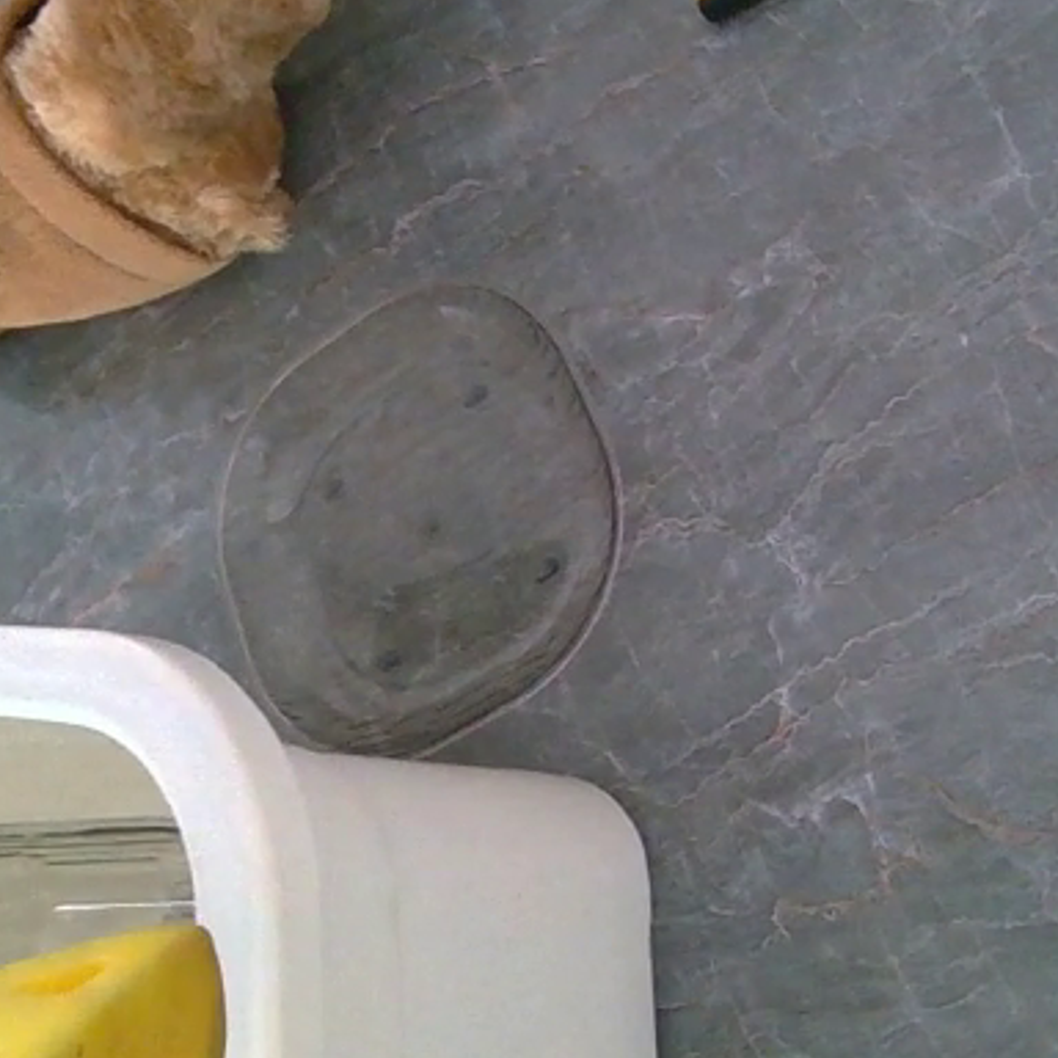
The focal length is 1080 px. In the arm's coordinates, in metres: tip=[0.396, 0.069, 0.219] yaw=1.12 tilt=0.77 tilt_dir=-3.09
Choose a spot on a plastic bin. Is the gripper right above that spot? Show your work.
Plastic bin: pixel (428, 929)
Going straight down, the gripper lands at: (981, 858)
Error right in the image ≈ -0.089 m
Error up in the image ≈ -0.010 m
Image right, in the arm's axes = (cos(yaw), sin(yaw)) = (cos(1.12), sin(1.12)) = (0.436, 0.900)
Image up, in the arm's axes = (-sin(yaw), cos(yaw)) = (-0.900, 0.436)
Move = error right · image right + error up · image up = -0.089 · (0.436, 0.900) + (-0.010) · (-0.900, 0.436) = (-0.030, -0.084) m
Goal = tip + move = (0.396, 0.069) + (-0.030, -0.084) = (0.366, -0.015) m
Distance to move = √((-0.030)² + (-0.084)²) = 0.089 m
Lined up (within 0.02 m)? 0.089 ≥ 0.02, so no
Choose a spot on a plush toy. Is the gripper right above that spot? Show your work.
Plush toy: pixel (67, 158)
Going straight down, the gripper lands at: (981, 858)
Error right in the image ≈ -0.249 m
Error up in the image ≈ 0.211 m
Image right, in the arm's axes = (cos(yaw), sin(yaw)) = (cos(1.12), sin(1.12)) = (0.436, 0.900)
Image up, in the arm's axes = (-sin(yaw), cos(yaw)) = (-0.900, 0.436)
Move = error right · image right + error up · image up = -0.249 · (0.436, 0.900) + 0.211 · (-0.900, 0.436) = (-0.298, -0.132) m
Goal = tip + move = (0.396, 0.069) + (-0.298, -0.132) = (0.098, -0.063) m
Distance to move = √((-0.298)² + (-0.132)²) = 0.326 m
Lined up (within 0.02 m)? 0.326 ≥ 0.02, so no
